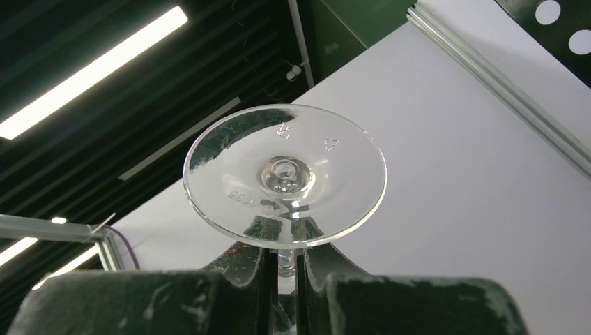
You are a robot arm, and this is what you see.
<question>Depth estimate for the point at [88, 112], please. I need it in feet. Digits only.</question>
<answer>5.6</answer>
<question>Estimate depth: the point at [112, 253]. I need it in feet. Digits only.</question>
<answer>2.4</answer>
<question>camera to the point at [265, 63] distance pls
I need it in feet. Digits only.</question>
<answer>7.2</answer>
